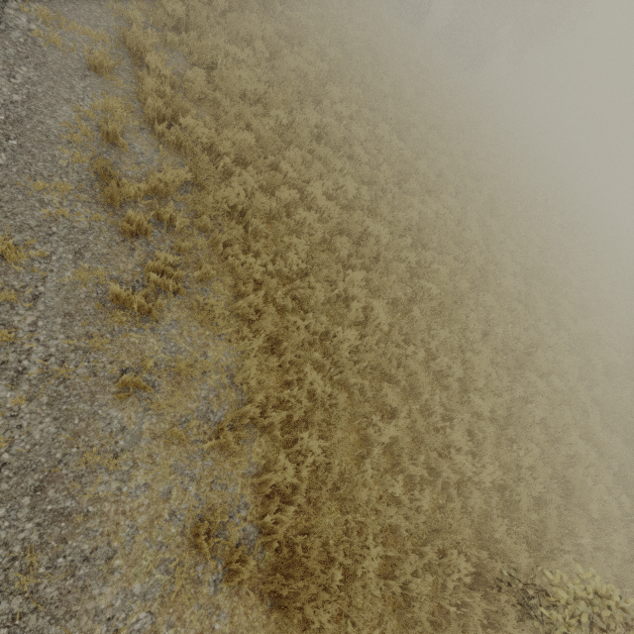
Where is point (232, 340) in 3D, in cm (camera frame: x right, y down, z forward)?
(-138, 38, 518)

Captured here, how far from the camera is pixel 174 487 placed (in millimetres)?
3789

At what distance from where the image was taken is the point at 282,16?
13102 millimetres

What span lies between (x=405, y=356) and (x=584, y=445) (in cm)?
666

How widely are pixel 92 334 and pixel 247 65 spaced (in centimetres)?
958

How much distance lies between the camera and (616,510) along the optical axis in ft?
26.3

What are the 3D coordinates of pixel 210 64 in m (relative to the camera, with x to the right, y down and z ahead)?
(-3.00, -7.11, 8.94)

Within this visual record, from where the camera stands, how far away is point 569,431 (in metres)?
8.52

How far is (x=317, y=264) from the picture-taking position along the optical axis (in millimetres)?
6746

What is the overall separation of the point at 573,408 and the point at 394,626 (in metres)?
8.39

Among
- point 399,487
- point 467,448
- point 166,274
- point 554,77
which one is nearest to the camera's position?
point 166,274

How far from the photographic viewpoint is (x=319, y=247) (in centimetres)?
713

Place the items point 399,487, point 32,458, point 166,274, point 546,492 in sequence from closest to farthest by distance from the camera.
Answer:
point 32,458 → point 166,274 → point 399,487 → point 546,492

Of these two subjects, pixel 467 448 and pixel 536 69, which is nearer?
pixel 467 448

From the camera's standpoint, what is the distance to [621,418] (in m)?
10.8

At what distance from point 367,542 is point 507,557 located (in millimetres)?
2946

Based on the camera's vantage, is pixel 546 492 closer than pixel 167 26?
Yes

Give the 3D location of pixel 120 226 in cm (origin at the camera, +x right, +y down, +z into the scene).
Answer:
(-295, -136, 476)

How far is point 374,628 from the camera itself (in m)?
4.33

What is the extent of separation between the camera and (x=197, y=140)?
699 centimetres

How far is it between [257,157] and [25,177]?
4.36 meters

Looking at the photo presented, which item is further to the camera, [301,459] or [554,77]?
[554,77]

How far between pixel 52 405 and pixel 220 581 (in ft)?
9.02
